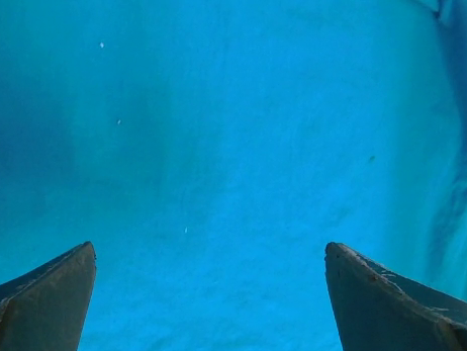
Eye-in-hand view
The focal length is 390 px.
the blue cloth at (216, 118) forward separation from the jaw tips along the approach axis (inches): 3.1
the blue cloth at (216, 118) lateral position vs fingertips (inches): 0.2 right
